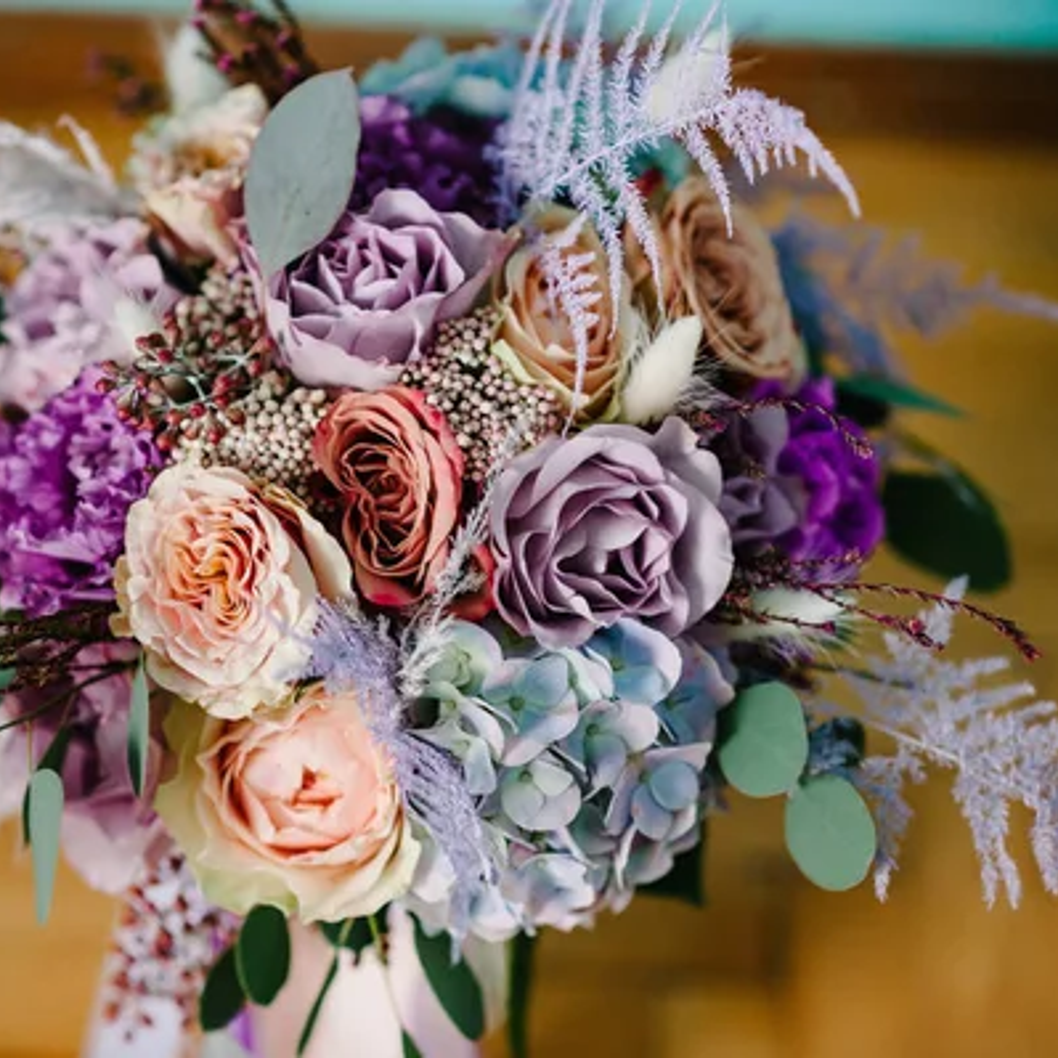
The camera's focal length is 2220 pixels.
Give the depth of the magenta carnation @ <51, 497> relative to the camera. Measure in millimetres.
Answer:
About 597 mm.
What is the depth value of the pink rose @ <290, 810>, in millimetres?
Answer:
That's 590 mm.
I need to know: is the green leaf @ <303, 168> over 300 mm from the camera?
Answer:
yep
